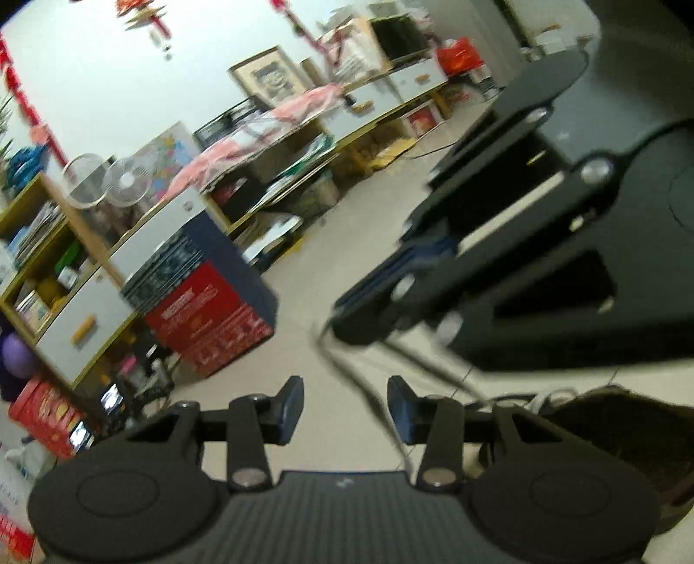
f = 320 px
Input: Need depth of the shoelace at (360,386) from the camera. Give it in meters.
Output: approximately 0.42 m
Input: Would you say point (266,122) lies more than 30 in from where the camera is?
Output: yep
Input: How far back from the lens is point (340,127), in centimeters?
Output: approximately 118 cm
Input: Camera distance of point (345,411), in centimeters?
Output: approximately 40 cm
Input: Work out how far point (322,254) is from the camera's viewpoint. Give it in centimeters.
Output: approximately 89 cm
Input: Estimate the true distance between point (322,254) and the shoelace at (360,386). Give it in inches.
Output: approximately 21 in
